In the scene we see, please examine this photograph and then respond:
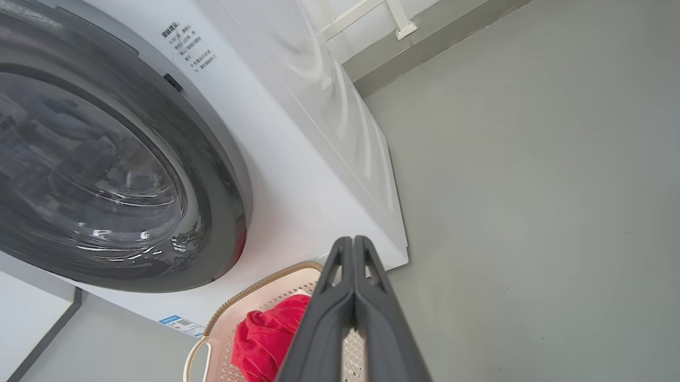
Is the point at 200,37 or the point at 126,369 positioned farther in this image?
the point at 126,369

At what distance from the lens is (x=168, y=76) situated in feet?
1.07

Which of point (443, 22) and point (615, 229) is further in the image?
point (443, 22)

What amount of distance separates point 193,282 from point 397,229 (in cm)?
37.1

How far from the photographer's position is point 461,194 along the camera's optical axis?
2.048 feet

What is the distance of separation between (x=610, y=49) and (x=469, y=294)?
0.60m

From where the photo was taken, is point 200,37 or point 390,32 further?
point 390,32

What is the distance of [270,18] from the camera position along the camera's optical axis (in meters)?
0.43

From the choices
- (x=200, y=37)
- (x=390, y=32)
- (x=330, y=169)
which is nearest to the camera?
(x=200, y=37)

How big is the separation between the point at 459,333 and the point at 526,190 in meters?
0.28

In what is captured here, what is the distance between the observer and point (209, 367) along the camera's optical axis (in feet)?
1.75

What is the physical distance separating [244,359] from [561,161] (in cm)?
62.2

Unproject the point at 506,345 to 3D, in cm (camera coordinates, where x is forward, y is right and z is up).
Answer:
(39.6, 22.5, -20.9)

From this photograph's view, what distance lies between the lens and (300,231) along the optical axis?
1.643 ft

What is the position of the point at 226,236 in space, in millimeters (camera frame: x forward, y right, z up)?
(449, -166, -66)

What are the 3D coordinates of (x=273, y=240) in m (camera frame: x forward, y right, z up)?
(0.516, -0.112, -0.084)

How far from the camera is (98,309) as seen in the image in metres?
1.36

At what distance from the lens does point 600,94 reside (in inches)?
22.92

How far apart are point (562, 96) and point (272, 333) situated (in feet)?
2.34

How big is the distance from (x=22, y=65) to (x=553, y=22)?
1.05 metres

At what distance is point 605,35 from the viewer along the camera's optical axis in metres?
0.67

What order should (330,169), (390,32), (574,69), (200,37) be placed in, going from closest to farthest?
(200,37) < (330,169) < (574,69) < (390,32)

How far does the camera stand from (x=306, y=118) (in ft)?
1.34
